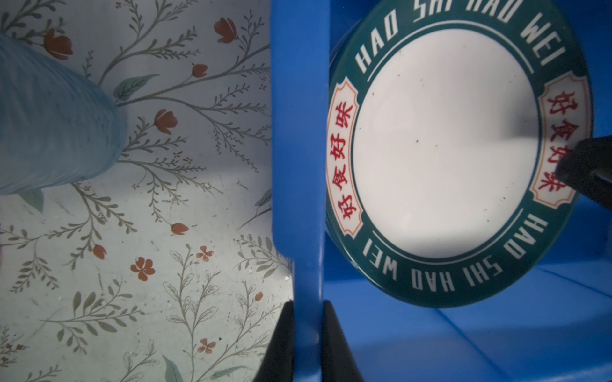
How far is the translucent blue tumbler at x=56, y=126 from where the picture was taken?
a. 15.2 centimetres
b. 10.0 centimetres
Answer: b
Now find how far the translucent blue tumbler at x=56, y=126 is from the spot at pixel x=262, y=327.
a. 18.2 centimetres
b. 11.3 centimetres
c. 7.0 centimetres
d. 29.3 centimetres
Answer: a
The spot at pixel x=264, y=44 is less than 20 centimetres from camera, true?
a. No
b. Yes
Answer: b
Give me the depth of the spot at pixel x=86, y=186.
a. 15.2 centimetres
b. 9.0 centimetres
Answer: a
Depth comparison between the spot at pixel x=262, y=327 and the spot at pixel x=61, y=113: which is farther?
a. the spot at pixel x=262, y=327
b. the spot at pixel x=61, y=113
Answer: a
